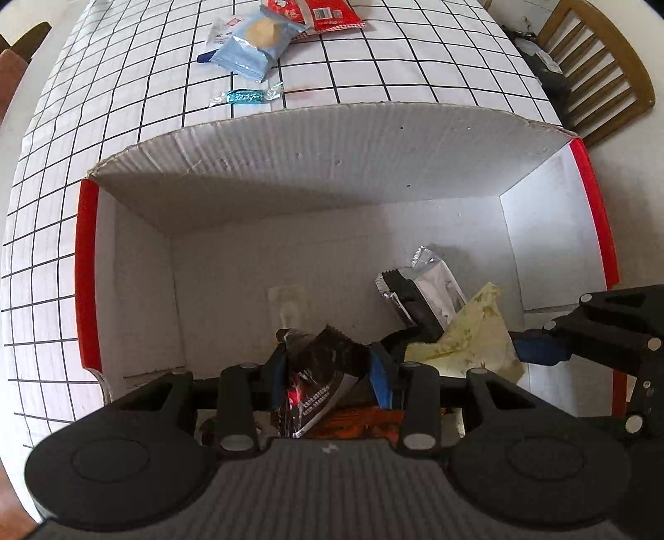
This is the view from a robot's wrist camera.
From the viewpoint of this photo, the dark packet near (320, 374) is 13.2 centimeters away.
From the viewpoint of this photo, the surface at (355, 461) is 5.3 centimeters away.
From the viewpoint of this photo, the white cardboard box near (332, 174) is 17.6 centimeters away.
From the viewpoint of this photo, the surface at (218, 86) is 24.2 centimeters away.
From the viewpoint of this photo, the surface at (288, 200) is 19.7 centimeters away.
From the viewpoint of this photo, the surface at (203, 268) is 21.3 centimeters away.
